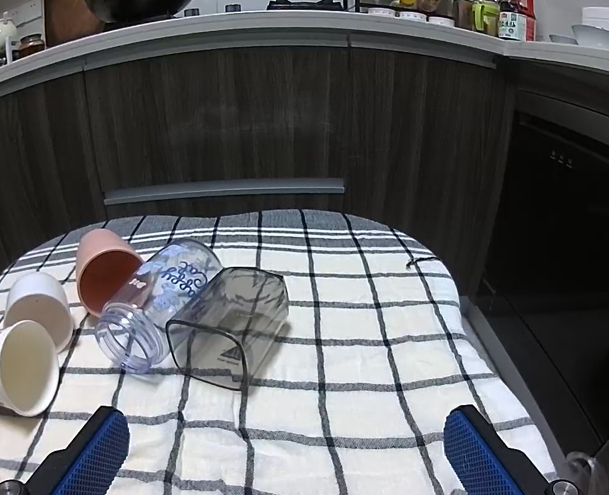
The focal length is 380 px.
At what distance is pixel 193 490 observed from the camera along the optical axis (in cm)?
18.9

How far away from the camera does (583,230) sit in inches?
22.94

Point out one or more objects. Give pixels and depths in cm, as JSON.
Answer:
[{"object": "cabinet fronts", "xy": [280, 121], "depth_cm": 82.1}]

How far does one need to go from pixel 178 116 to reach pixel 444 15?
858mm

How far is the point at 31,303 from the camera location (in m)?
0.27

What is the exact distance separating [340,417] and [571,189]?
2.180ft

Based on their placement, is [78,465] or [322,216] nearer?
[78,465]

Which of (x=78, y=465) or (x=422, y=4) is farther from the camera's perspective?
(x=422, y=4)

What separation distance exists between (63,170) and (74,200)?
0.09 m

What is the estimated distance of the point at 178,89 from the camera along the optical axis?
2.502 ft

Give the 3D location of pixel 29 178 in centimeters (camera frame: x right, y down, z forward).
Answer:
(-71.3, -20.9, 80.5)

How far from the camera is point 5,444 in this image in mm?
194

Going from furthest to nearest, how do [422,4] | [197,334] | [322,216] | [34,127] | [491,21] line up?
1. [422,4]
2. [491,21]
3. [34,127]
4. [322,216]
5. [197,334]

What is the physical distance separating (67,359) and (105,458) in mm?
265

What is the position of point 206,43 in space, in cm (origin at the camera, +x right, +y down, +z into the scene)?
(-20.2, -44.5, 72.1)

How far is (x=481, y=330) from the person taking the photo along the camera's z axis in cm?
99.0

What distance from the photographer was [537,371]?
2.335ft

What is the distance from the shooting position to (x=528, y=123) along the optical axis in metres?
0.73
